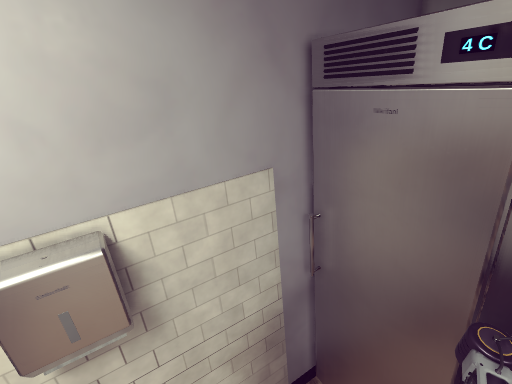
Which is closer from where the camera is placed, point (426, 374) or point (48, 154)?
point (48, 154)

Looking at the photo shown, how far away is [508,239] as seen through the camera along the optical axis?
2.560 ft

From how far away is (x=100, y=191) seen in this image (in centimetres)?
83.1

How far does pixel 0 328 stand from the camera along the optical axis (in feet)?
2.228

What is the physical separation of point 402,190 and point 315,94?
49.5 cm

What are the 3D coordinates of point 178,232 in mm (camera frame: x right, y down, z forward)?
(-281, 147, 1002)

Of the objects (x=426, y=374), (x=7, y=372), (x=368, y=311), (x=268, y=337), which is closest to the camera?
(x=7, y=372)

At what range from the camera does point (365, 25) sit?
3.913 feet

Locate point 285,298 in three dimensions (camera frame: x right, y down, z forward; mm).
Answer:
(153, 553, 1436)

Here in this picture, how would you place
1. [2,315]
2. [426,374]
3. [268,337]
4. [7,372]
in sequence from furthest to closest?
[268,337], [426,374], [7,372], [2,315]

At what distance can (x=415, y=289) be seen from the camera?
37.63 inches

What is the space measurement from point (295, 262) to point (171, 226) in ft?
2.265

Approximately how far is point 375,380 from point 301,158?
3.545 ft

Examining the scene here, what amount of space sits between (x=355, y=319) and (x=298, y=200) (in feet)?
2.001

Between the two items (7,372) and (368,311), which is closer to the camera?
(7,372)

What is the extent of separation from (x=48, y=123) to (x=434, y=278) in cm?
121.2

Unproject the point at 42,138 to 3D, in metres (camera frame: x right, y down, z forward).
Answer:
(-0.558, -0.140, 0.723)

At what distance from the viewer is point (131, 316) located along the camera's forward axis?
3.051 feet

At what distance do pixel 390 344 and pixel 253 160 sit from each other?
0.936 meters

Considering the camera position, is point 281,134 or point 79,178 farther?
point 281,134

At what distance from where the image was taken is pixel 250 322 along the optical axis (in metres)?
1.341

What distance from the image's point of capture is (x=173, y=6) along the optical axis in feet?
2.604

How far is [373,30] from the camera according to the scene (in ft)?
2.727
